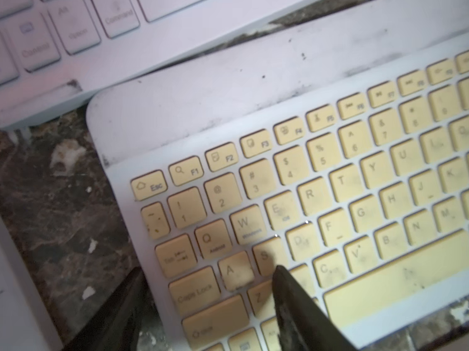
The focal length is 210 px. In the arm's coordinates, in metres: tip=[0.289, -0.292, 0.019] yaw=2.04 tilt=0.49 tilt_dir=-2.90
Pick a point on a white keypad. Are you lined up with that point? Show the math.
White keypad: at (111, 2)
Going straight down, the gripper lands at: (207, 277)
Offset right in the picture ≈ -0.040 m
Offset up in the picture ≈ 0.111 m
Picture right, in the arm's axes = (cos(yaw), sin(yaw)) = (cos(2.04), sin(2.04)) = (-0.452, 0.892)
Picture up, in the arm's axes = (-sin(yaw), cos(yaw)) = (-0.892, -0.452)
Move = offset right × picture right + offset up × picture up = -0.040 × (-0.452, 0.892) + 0.111 × (-0.892, -0.452) = (-0.081, -0.086) m
Target = tip + move = (0.289, -0.292) + (-0.081, -0.086) = (0.208, -0.378) m
Length of the move = √((-0.081)² + (-0.086)²) = 0.118 m
Lined up (within 0.02 m)? 0.118 ≥ 0.02, so no
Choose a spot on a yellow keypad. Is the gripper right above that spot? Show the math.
Yellow keypad: at (290, 161)
Going straight down, the gripper lands at: (207, 277)
Offset right in the picture ≈ 0.036 m
Offset up in the picture ≈ 0.049 m
Picture right, in the arm's axes = (cos(yaw), sin(yaw)) = (cos(2.04), sin(2.04)) = (-0.452, 0.892)
Picture up, in the arm's axes = (-sin(yaw), cos(yaw)) = (-0.892, -0.452)
Move = offset right × picture right + offset up × picture up = 0.036 × (-0.452, 0.892) + 0.049 × (-0.892, -0.452) = (-0.060, 0.010) m
Target = tip + move = (0.289, -0.292) + (-0.060, 0.010) = (0.229, -0.282) m
Length of the move = √((-0.060)² + 0.010²) = 0.061 m
Lined up (within 0.02 m)? 0.061 ≥ 0.02, so no
